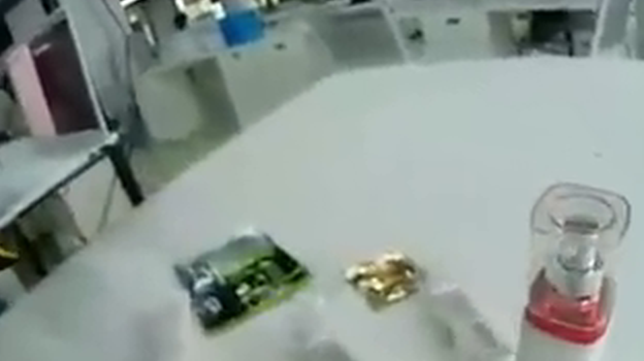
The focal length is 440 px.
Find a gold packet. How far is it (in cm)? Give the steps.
Pixel: (384, 279)
Edge pixels: (358, 289), (417, 269)
Span in pixels = sqrt((417 - 358)^2 + (289 - 269)^2) = 62 px
True span ≈ 5.8 cm
Depth = focal length * true span / span in pixels = 440 * 5.8 / 62 = 41.2 cm
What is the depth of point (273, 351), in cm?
36.1
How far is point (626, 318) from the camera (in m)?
0.24
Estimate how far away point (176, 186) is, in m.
0.79
